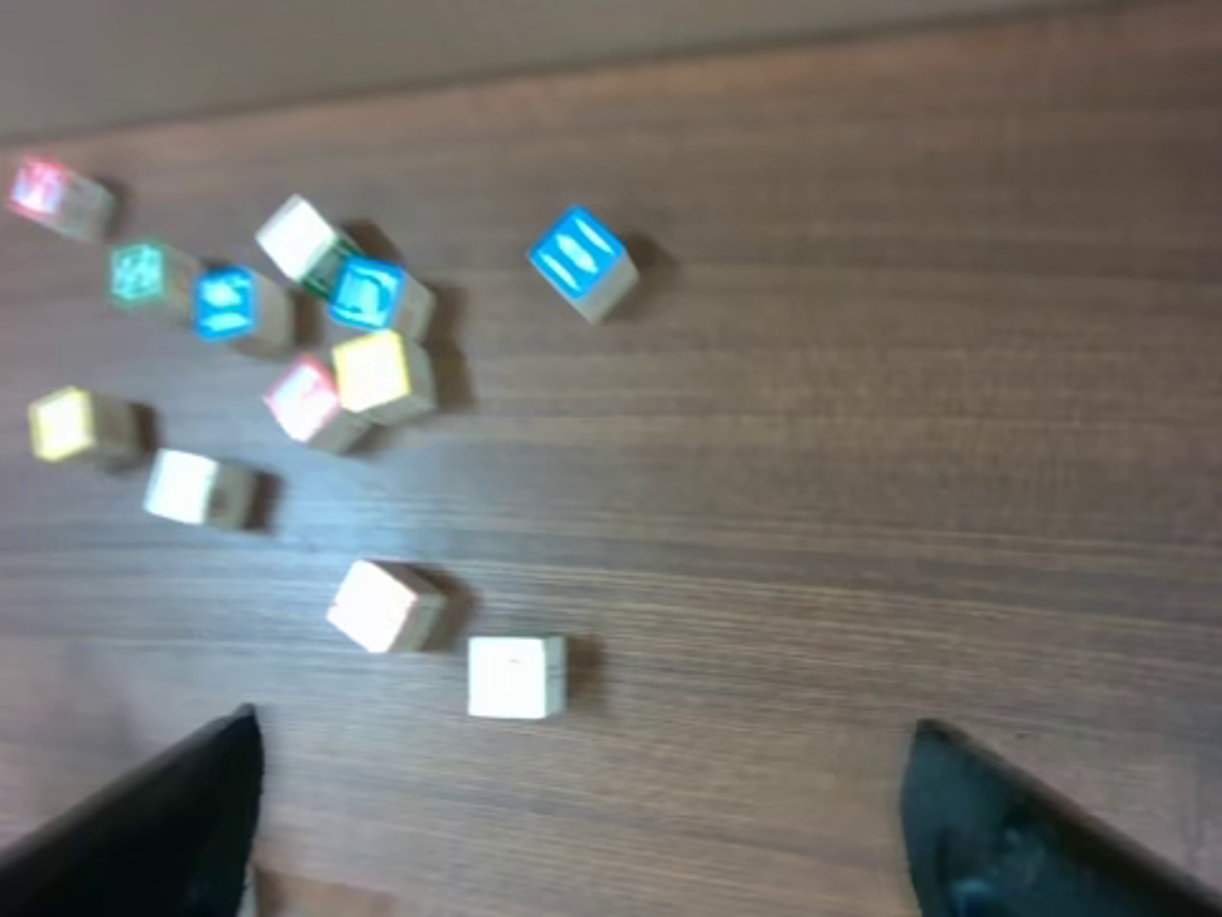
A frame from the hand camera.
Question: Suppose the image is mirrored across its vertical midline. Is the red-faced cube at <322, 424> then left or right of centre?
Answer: right

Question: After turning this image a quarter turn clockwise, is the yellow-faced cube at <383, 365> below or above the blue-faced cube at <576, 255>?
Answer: above

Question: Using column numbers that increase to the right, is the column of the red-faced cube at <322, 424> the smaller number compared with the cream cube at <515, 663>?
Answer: yes

